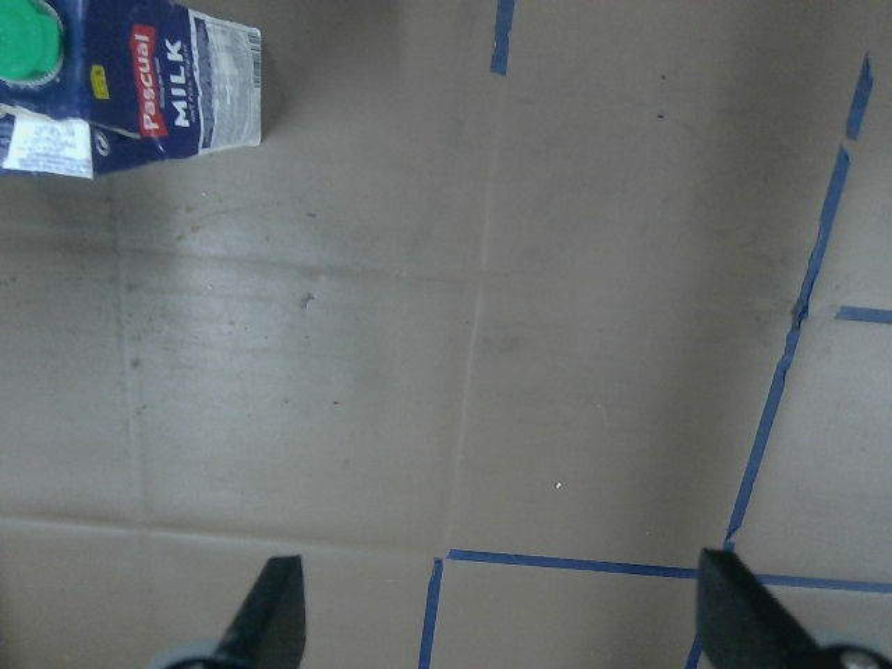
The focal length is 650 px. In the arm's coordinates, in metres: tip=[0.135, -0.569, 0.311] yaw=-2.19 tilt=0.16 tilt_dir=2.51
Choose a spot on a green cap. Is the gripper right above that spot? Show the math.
Green cap: pixel (29, 28)
Spot straight below the gripper: (466, 295)
Gap right in the image ≈ -0.158 m
Gap up in the image ≈ 0.146 m
Image right, in the arm's axes = (cos(yaw), sin(yaw)) = (cos(-2.19), sin(-2.19)) = (-0.580, -0.814)
Image up, in the arm's axes = (-sin(yaw), cos(yaw)) = (0.814, -0.580)
Move = gap right × image right + gap up × image up = -0.158 × (-0.580, -0.814) + 0.146 × (0.814, -0.580) = (0.210, 0.044) m
Target = tip + move = (0.135, -0.569) + (0.210, 0.044) = (0.345, -0.525) m
Distance to move = √(0.210² + 0.044²) = 0.215 m
Lined up (within 0.02 m)? 0.215 ≥ 0.02, so no
